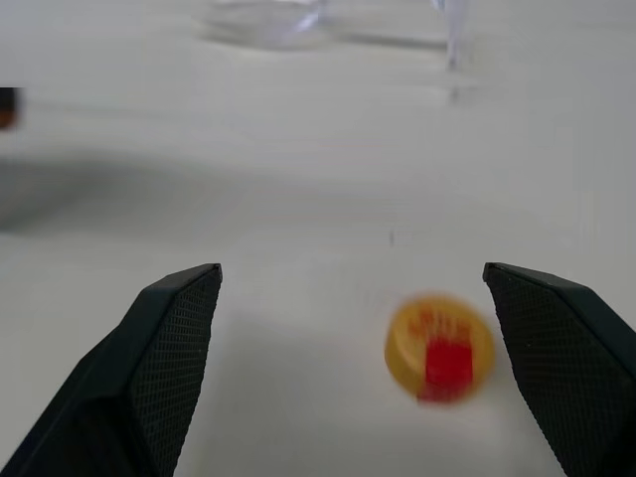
**How far does the camera sit from point x=600, y=459? I need it in centimetres. Leave out the unit.**
6.3

**How far back from the lens is point x=372, y=337? I need it in centimetres. Leave out the unit.**
13.0

**Quick check: how far is point x=484, y=277 from point x=596, y=425? I need it in centimetres. Leave out the unit.**
4.3

**What depth does the camera see point x=596, y=425 at? I need it in centimetres. Leave out the unit.**
6.4

**Now find how far point x=173, y=351 is from point x=407, y=384. I need it in centimetres. Leave out the unit.**
7.3

**Point x=407, y=384 closer than 20cm to the lens? Write 1 for yes and 0 for no.**
1

**How far is point x=484, y=277 from me, looking through this camera? I need it in centimetres. Leave out the unit.**
10.2

**Along the viewing direction, how far away is point x=173, y=351? I need it in centimetres. Leave out the unit.**
7.1

